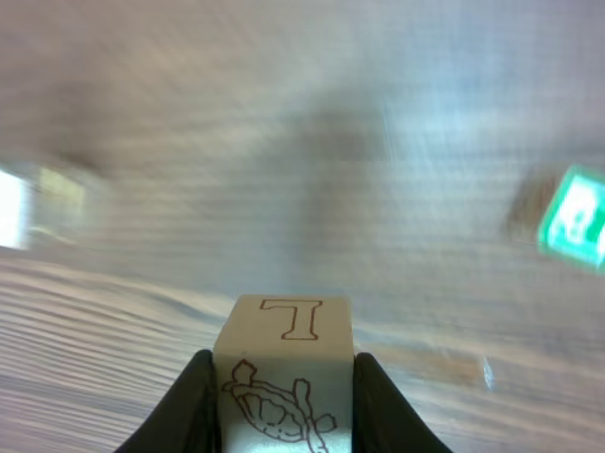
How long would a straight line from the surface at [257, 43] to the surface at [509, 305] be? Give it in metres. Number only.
0.175
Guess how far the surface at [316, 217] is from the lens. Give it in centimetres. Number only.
20.3
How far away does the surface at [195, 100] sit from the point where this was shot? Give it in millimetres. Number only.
202
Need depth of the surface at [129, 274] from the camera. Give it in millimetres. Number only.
222
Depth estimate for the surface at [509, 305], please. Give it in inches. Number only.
7.8
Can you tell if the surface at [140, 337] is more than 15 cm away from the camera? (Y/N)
Y
